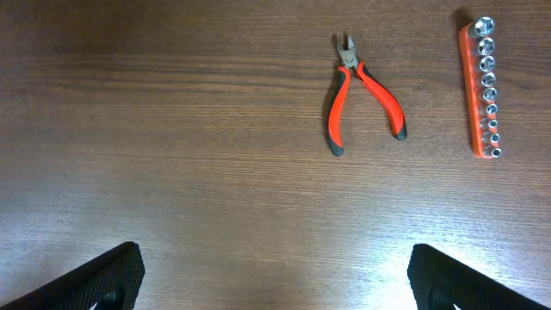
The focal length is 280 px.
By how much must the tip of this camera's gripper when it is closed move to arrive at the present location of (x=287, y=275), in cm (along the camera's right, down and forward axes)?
(1.5, 9.4, 20.1)

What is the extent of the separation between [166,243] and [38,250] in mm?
162

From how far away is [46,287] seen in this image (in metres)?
0.064

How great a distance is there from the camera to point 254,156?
286 millimetres

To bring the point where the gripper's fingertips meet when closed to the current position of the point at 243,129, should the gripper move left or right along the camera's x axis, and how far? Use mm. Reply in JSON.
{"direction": "left", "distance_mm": 30}

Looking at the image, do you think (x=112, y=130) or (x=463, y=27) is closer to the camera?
(x=463, y=27)

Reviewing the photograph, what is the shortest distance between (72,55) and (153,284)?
267 millimetres

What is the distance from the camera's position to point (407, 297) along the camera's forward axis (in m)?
0.285

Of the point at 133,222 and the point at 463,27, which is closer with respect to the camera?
the point at 463,27

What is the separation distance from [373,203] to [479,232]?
0.105 metres

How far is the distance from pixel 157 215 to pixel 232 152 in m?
0.111

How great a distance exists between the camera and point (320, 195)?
28.3cm

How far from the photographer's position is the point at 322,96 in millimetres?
272

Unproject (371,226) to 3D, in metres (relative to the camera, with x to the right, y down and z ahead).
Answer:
(0.099, 0.072, 0.281)

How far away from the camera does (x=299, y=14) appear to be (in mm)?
267

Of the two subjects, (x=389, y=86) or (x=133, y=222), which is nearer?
(x=389, y=86)

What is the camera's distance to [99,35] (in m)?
0.291

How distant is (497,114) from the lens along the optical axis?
0.257 m

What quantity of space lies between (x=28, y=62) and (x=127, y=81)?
118 millimetres

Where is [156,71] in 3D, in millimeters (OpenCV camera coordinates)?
(-121, -86, 288)

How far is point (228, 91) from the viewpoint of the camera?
0.282 meters

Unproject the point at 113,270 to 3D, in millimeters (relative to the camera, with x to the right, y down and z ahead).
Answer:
(-45, 33, 78)

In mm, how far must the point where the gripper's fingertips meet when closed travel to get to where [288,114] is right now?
198

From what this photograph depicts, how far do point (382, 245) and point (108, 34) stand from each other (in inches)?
14.11

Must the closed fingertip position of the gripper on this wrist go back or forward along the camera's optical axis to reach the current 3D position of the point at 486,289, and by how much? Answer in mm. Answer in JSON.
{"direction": "back", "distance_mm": 32}
